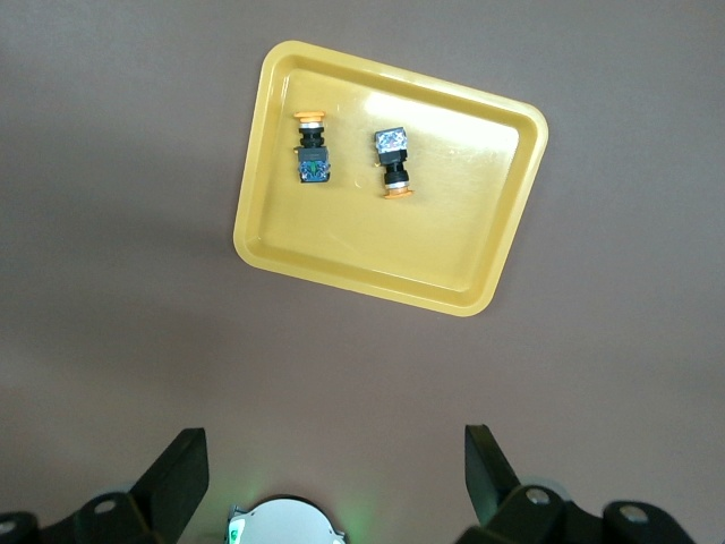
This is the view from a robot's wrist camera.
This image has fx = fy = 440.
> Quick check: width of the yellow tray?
332 mm
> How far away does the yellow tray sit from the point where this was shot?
566 mm
